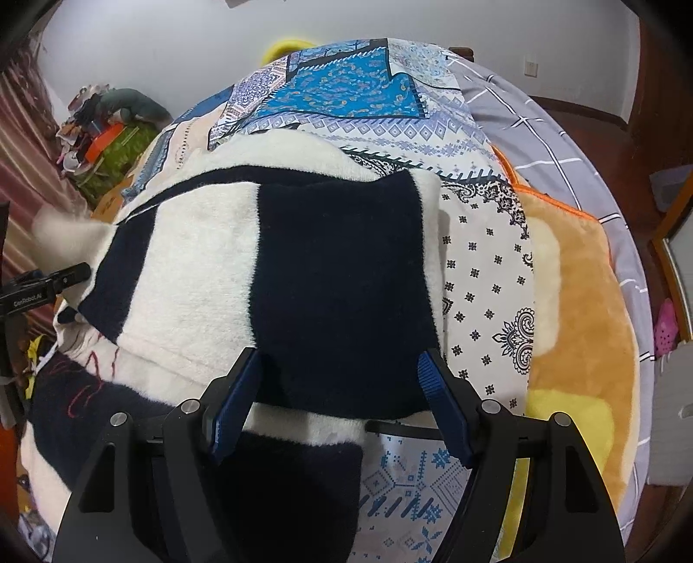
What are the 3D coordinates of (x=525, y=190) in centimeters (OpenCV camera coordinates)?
(17.8, -9.2, 19.7)

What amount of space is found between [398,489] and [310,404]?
8.0cm

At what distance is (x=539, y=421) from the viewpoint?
6.2 centimetres

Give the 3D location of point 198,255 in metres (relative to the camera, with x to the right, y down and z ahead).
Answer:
(-0.085, -0.020, 0.145)

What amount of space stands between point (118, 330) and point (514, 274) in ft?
0.921

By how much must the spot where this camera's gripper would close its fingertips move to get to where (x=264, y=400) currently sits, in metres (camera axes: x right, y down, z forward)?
(-0.034, 0.014, -0.019)

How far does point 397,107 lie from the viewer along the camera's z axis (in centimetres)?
28.5

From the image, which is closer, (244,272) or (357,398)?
(357,398)

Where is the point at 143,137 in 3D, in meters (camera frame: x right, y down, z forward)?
(-1.229, -0.947, 1.145)

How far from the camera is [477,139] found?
232 mm

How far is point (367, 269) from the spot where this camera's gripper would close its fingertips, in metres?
0.048

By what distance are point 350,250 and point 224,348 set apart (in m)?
0.081

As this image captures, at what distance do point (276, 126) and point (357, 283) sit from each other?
10.00 inches

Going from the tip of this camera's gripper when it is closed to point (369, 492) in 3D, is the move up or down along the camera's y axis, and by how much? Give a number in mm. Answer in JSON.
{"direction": "down", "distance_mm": 78}

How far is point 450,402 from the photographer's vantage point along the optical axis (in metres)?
0.076

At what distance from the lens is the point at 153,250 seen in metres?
0.156

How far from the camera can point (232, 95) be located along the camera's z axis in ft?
1.619

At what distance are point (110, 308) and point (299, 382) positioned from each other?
5.95 inches

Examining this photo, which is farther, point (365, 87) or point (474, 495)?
point (365, 87)

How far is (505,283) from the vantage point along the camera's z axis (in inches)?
6.67

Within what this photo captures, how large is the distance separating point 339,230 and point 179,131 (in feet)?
2.200

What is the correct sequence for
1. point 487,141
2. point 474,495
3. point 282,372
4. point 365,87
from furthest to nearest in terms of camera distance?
point 365,87
point 487,141
point 282,372
point 474,495

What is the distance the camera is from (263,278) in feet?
0.439

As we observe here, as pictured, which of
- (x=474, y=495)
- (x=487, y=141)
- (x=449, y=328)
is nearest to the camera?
(x=474, y=495)

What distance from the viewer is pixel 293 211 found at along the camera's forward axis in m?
0.149

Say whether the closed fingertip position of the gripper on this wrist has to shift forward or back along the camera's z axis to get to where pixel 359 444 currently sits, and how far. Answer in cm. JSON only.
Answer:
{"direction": "back", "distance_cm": 2.0}
